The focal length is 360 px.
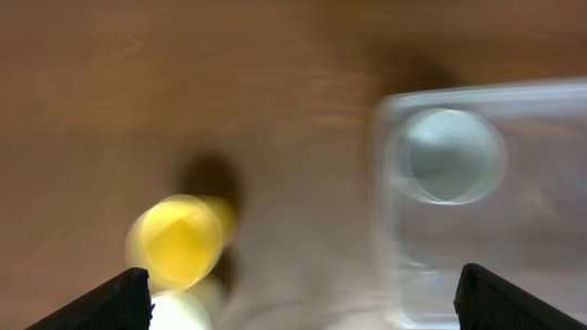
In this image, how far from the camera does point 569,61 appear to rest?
353 mm

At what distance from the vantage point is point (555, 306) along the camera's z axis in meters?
0.36

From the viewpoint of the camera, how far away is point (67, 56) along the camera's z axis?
424mm

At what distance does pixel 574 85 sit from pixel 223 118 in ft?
1.20

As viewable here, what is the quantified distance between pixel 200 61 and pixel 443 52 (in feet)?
0.87

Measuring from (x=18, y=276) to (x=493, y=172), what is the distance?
0.56 metres

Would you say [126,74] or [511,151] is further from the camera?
[126,74]

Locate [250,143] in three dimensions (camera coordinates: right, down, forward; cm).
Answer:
(-4.8, -2.4, 39.8)

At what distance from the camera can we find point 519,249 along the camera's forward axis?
0.36 meters

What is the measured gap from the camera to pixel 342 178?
1.265ft

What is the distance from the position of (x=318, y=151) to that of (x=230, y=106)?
111 mm

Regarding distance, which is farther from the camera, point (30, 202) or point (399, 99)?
point (30, 202)

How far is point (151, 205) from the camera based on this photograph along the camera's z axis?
41.4 centimetres

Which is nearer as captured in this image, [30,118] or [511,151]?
[511,151]

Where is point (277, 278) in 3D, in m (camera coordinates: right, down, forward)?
(-0.017, 0.125, 0.397)

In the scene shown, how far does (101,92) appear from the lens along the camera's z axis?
420 millimetres

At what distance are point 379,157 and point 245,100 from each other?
0.523ft

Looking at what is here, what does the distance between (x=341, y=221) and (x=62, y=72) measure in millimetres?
375

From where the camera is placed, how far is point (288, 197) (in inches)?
15.50

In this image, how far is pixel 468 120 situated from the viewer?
0.37 meters

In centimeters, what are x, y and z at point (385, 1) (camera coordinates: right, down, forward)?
(9.8, -17.4, 37.5)
